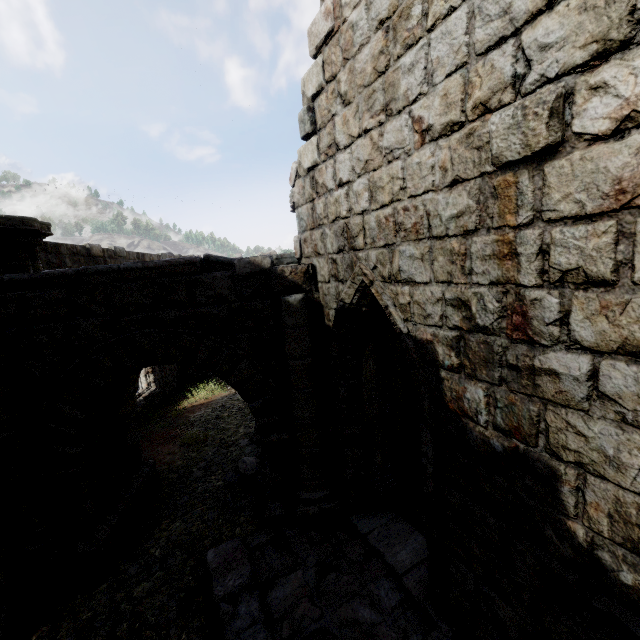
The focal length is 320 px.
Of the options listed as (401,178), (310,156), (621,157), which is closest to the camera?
(621,157)

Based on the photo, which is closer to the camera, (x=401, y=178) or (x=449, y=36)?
(x=449, y=36)

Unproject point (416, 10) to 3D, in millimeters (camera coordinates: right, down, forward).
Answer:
(819, -2628, 2717)

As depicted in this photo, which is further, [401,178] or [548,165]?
[401,178]

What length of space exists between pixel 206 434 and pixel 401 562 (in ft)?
23.8

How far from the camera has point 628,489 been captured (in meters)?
1.96

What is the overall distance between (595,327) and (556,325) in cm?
22

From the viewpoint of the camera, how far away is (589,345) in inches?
79.2

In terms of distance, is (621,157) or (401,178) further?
(401,178)

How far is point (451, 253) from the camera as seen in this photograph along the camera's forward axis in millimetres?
2812

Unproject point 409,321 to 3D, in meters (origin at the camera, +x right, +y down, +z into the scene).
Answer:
(0.96, 0.02, 3.43)

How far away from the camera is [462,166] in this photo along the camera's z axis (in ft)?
8.46

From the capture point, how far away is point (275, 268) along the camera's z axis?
504 cm

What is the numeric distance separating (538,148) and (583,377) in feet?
4.88

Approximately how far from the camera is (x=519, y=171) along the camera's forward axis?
2.21m

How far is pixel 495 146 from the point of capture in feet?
7.34

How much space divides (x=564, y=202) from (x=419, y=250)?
1.26m

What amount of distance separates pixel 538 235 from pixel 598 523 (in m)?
1.97

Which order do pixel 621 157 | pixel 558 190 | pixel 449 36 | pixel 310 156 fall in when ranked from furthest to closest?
pixel 310 156 > pixel 449 36 > pixel 558 190 > pixel 621 157

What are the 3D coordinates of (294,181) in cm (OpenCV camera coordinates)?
(-42, -229, 530)

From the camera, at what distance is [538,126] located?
1.99 m

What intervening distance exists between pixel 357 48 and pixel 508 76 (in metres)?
2.00

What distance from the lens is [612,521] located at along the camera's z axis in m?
2.06
